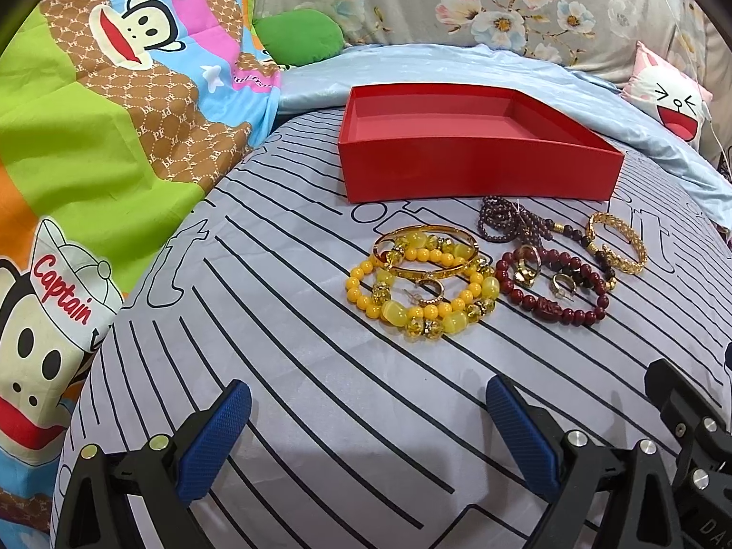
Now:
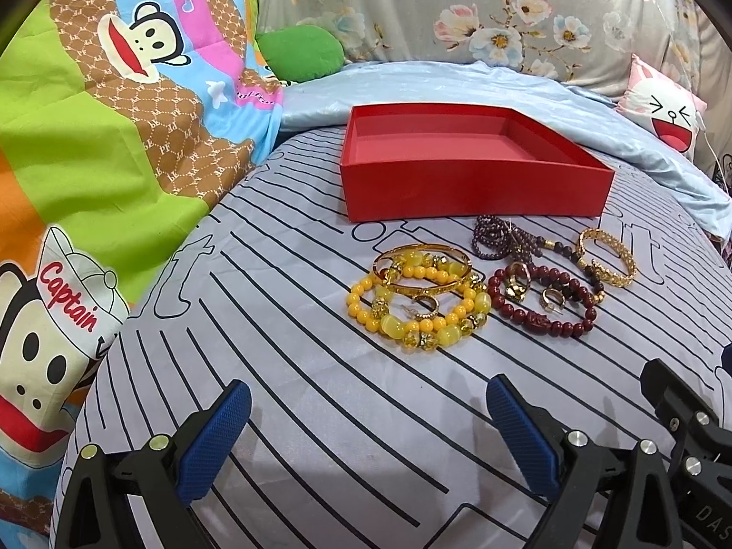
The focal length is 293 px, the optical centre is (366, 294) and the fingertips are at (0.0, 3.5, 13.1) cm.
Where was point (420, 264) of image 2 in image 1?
[423, 247]
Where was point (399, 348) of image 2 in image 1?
[401, 335]
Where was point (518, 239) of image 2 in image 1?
[526, 221]
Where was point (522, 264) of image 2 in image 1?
[532, 247]
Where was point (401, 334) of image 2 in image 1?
[403, 321]
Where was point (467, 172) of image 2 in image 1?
[472, 151]
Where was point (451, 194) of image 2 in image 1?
[455, 173]
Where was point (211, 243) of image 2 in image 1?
[206, 228]
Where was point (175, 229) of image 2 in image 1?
[170, 215]
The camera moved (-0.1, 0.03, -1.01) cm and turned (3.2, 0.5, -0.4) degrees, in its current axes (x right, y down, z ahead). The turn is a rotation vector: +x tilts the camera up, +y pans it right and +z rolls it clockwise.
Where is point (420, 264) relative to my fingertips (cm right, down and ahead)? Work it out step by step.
Match in image 1: (423, 247)
Lens distortion: small
With the camera's turn undone = (423, 247) rotated by (-3.2, -0.5, 0.4) degrees = (420, 264)
Shift in x = 420 − 420 = 0 px, too small to triangulate
Depth by eye ≈ 18.1 cm
Right of the camera = (x − centre x) × depth / focal length = (420 − 366) × 18.1 / 293 = 3.3 cm
Down from the camera = (y − centre y) × depth / focal length = (264 − 294) × 18.1 / 293 = -1.9 cm
From the fingertips = (right, down, depth) − fingertips = (3.3, -1.9, 18.1) − (0.0, 3.5, 13.1) = (3.3, -5.4, 5.0) cm
Would closing now pinch that exact spot? no
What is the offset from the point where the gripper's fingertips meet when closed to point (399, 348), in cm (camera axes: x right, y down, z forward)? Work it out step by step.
Match in image 1: (401, 335)
Lens distortion: small
With the camera's turn undone = (401, 335) rotated by (-3.2, -0.5, 0.4) degrees = (398, 352)
Shift in y = 352 − 348 = 4 px, too small to triangulate
Depth by eye ≈ 14.7 cm
Right of the camera = (x − centre x) × depth / focal length = (399 − 366) × 14.7 / 293 = 1.7 cm
Down from the camera = (y − centre y) × depth / focal length = (348 − 294) × 14.7 / 293 = 2.7 cm
From the fingertips = (right, down, depth) − fingertips = (1.7, 2.7, 14.7) − (0.0, 3.5, 13.1) = (1.7, -0.8, 1.6) cm
Would closing now pinch that exact spot? no
